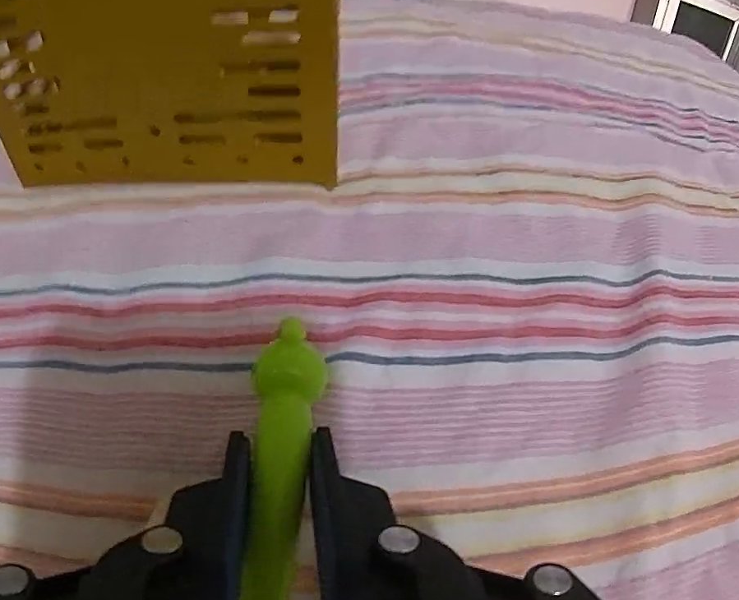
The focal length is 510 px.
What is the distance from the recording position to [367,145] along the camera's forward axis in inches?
8.62

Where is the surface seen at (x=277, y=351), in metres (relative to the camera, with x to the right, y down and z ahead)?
(-0.023, 0.013, 0.126)

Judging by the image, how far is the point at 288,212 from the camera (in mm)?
187

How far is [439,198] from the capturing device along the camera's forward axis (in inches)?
7.78

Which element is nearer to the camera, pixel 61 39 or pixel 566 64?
pixel 61 39

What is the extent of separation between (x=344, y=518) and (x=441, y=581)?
24mm

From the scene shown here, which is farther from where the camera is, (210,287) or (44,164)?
(44,164)

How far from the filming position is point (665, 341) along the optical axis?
0.161 m

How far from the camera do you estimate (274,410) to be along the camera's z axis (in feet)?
0.383

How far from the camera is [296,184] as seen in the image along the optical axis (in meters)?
0.201

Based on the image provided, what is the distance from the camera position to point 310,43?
0.157m

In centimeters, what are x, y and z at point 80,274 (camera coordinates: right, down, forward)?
(-10.3, -1.0, 16.1)

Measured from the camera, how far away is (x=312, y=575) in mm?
113

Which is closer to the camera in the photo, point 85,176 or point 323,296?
point 323,296

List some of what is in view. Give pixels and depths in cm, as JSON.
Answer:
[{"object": "rack", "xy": [151, 19], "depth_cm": 14.2}, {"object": "fork", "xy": [279, 470], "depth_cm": 10.8}]

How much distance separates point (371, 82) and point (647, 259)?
16.1cm

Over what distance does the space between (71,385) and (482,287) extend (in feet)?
0.452

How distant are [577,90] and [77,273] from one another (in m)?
0.280
